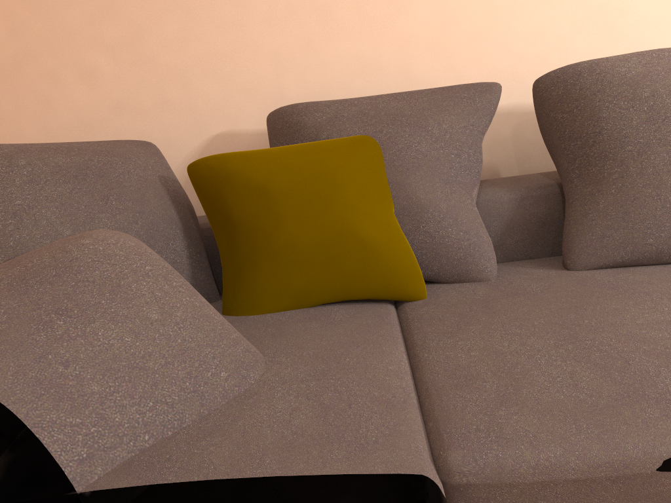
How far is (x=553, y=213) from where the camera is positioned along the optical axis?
5.83 ft

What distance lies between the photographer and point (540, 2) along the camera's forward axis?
6.71ft

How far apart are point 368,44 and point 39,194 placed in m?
1.23

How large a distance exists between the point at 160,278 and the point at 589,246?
3.67 feet

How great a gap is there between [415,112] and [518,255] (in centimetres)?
54

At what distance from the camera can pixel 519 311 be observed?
4.42 feet

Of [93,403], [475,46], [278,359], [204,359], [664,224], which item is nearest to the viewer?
[93,403]

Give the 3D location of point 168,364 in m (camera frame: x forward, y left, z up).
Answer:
(1.04, 0.30, -0.20)

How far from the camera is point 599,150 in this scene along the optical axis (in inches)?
62.6

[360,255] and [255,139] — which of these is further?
[255,139]

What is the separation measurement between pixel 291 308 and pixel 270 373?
37 centimetres

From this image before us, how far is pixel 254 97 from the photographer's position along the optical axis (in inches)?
84.4

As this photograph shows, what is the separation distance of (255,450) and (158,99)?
159 cm

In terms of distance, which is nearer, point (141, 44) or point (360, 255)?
point (360, 255)

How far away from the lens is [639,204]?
152 cm

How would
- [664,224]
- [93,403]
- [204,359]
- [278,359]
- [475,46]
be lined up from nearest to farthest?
[93,403] → [204,359] → [278,359] → [664,224] → [475,46]

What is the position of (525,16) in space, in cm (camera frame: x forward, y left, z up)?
(206, -67, 83)

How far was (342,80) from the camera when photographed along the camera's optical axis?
212cm

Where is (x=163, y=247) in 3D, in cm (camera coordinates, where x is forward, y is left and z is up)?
(160, 47, 1)

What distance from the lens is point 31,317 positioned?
0.98 m

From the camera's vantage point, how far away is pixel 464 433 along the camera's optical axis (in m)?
0.95

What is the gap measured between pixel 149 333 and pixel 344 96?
1355 millimetres

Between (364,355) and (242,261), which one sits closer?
(364,355)
